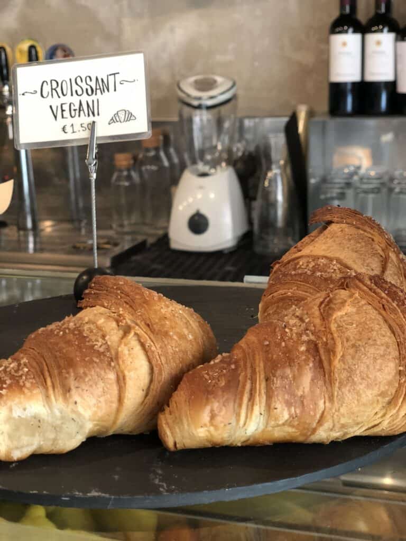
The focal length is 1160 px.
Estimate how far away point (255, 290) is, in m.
1.77
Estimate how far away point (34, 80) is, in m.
1.71
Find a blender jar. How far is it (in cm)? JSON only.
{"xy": [207, 121], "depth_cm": 255.0}
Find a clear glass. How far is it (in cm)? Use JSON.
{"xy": [275, 203], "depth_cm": 245.1}
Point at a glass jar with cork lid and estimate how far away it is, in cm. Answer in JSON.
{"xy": [126, 195], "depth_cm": 267.2}
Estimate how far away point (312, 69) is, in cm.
260.3
